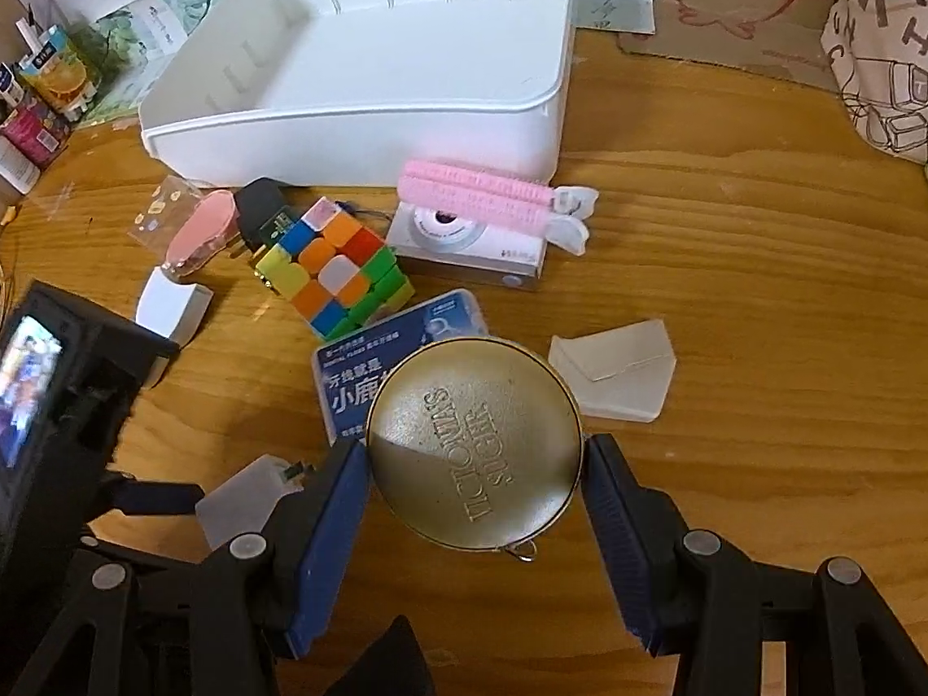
Prompt: To be at the round gold tin at [473, 443], must the worktop at [794, 312] go farther from the camera or closer to it?
Response: closer

Prompt: Which side of the image would the round gold tin at [473, 443] move toward on its way to the worktop at [794, 312], the left or the right?
Response: right

Prompt: Relative to the photo, should the worktop at [794, 312] be pushed down or up so it arrives at the round gold tin at [473, 443]?
Response: down

